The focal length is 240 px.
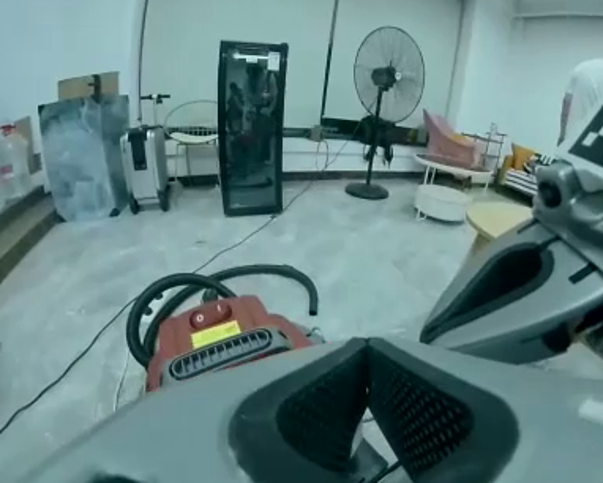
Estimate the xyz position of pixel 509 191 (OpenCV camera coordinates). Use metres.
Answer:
(2.820, -0.660, 2.415)

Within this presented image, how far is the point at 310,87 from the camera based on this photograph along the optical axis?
2179mm

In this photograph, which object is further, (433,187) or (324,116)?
(324,116)

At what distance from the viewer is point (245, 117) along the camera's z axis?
4.385 ft

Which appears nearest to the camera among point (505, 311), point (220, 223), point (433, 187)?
point (505, 311)

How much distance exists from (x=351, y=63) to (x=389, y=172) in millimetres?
1327

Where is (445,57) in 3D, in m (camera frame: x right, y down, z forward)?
(1.750, -2.422, 2.166)

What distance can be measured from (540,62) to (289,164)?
148.04 inches

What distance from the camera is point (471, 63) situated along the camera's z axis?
2.049 m

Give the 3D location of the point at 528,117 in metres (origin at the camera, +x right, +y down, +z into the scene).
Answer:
(3.092, -1.752, 2.081)

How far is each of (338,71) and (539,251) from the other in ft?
8.910

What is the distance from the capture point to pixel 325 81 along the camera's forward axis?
85.19 inches

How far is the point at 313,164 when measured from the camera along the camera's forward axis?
238.1 centimetres

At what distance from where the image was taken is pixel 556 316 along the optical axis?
6.0cm

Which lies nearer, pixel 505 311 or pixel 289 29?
pixel 505 311

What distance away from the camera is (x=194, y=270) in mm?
1126

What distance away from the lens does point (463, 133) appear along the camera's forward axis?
251.5 cm

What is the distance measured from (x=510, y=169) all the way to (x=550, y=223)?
3.344 metres

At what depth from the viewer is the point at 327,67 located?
6.828ft

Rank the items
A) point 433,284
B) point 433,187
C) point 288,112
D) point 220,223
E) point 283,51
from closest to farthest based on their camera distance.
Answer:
1. point 433,284
2. point 283,51
3. point 220,223
4. point 433,187
5. point 288,112

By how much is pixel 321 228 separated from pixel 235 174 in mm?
641

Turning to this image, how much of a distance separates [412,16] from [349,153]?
189.0 centimetres

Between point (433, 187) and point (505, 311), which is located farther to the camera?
point (433, 187)
